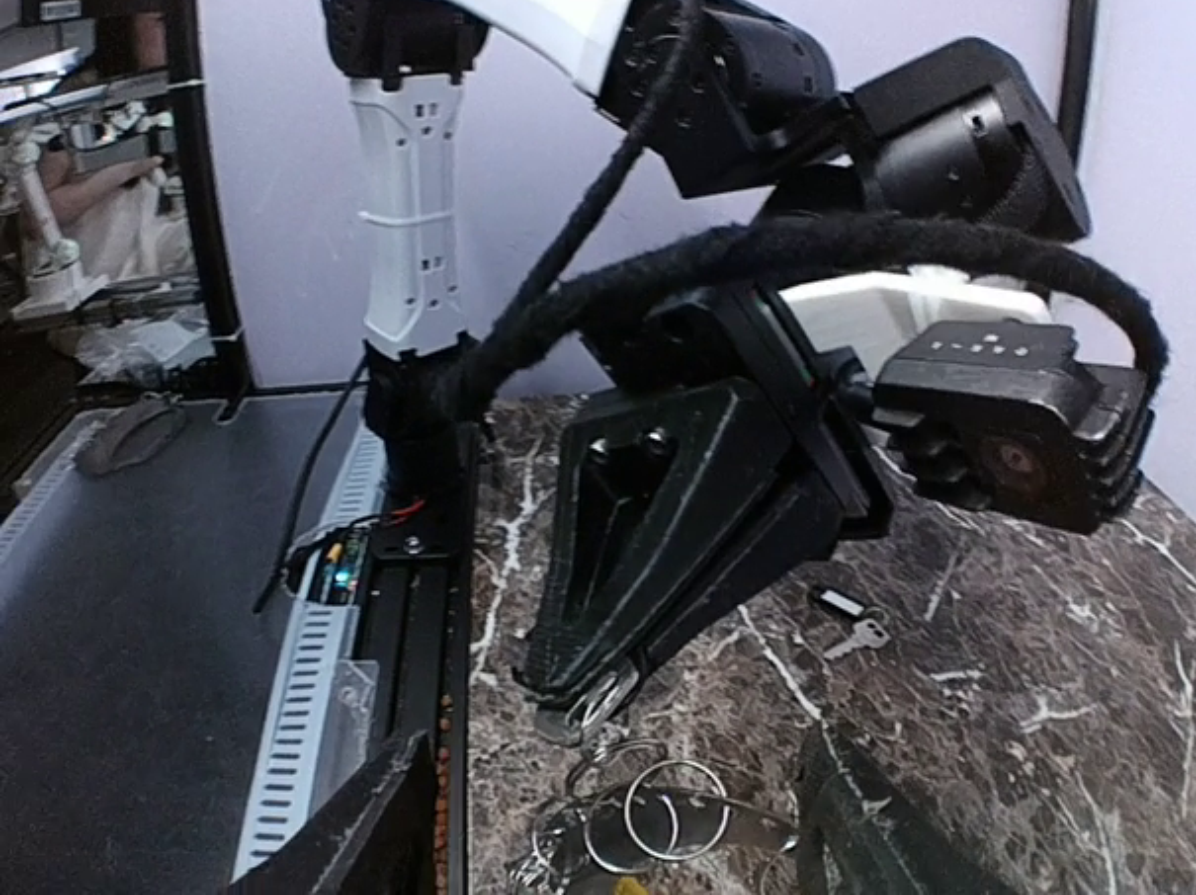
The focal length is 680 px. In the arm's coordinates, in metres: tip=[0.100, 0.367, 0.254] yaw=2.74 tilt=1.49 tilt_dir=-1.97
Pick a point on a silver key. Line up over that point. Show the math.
Silver key: pixel (866, 633)
Spot straight below the gripper: below the picture
Offset right in the picture ≈ 0.179 m
Offset up in the picture ≈ 0.246 m
Picture right, in the arm's axes = (cos(yaw), sin(yaw)) = (cos(2.74), sin(2.74)) = (-0.920, 0.391)
Picture up, in the arm's axes = (-sin(yaw), cos(yaw)) = (-0.391, -0.920)
Move = offset right × picture right + offset up × picture up = 0.179 × (-0.920, 0.391) + 0.246 × (-0.391, -0.920) = (-0.261, -0.156) m
New position = tip + move = (0.100, 0.367) + (-0.261, -0.156) = (-0.161, 0.211) m
Length of the move = √((-0.261)² + (-0.156)²) = 0.304 m
Lined up before the move (within 0.02 m)? 0.304 ≥ 0.02, so no
